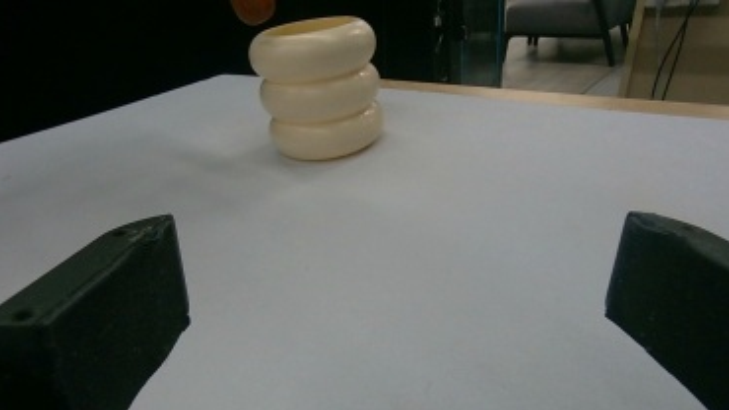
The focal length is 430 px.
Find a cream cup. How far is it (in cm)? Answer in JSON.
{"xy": [318, 87], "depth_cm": 32.9}
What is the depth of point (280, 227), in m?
0.282
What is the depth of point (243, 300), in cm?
22.5
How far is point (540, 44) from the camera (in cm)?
372.6
